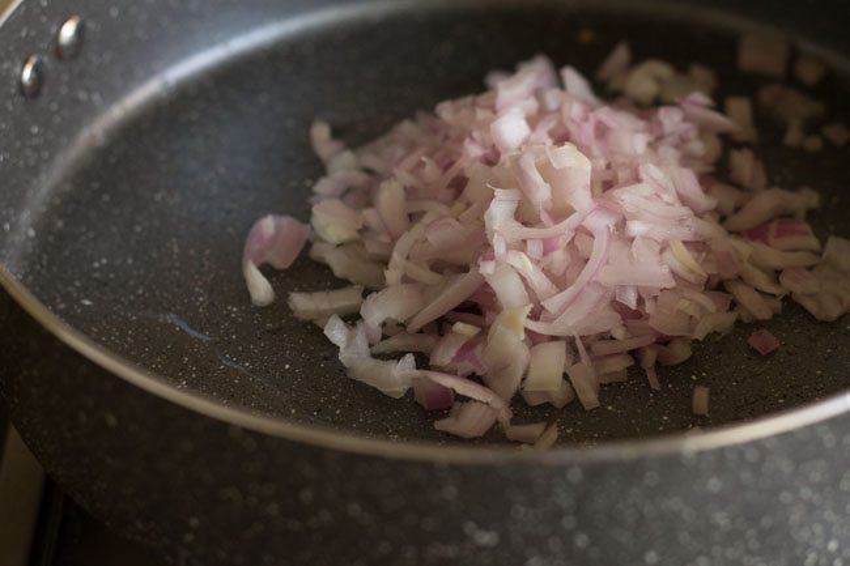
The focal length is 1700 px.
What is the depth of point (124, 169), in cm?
42.2
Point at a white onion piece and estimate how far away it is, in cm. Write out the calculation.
Position in the image: (271, 251)
Edge pixels: (251, 301), (288, 216)
Apparent size = sqrt((288 - 251)**2 + (301 - 216)**2) = 93 px
True size ~ 2.2 cm
Distance from the camera = focal length * true size / apparent size = 1700 * 2.2 / 93 = 40.2 cm
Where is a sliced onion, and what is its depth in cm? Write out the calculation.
Position in the image: (447, 299)
Edge pixels: (408, 330), (480, 275)
Apparent size = sqrt((480 - 408)**2 + (330 - 275)**2) = 91 px
True size ~ 1.9 cm
Distance from the camera = focal length * true size / apparent size = 1700 * 1.9 / 91 = 35.5 cm
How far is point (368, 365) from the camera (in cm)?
36.3
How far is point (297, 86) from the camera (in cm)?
44.5
